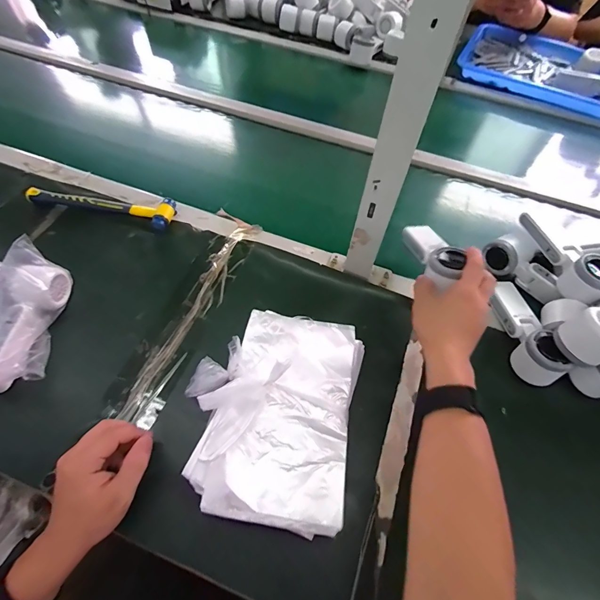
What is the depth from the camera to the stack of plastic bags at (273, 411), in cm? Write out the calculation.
Edge pixels: (271, 311), (271, 526)
True size across the view ≈ 24.4 cm
Size in pixels = 526 - 311 = 215 px
Focal length ≈ 350 px
Depth = focal length · true size / size in pixels = 350 · 24.4 / 215 = 39.7 cm
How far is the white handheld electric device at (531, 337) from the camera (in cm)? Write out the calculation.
Edge pixels: (497, 283), (557, 380)
True size across the view ≈ 15.9 cm
Size in pixels = √((557 - 497)² + (380 - 283)²) = 114 px
Depth = focal length · true size / size in pixels = 350 · 15.9 / 114 = 48.8 cm
